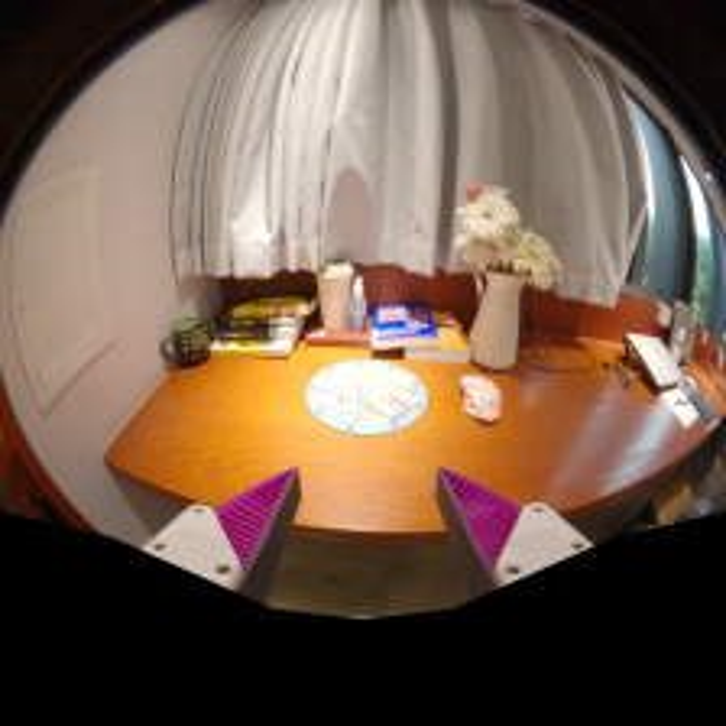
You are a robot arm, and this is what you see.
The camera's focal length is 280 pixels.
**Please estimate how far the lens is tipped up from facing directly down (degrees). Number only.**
58

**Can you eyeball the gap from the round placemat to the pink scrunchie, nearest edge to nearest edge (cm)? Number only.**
6.5

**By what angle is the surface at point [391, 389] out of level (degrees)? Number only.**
1

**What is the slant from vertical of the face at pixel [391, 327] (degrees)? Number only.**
83

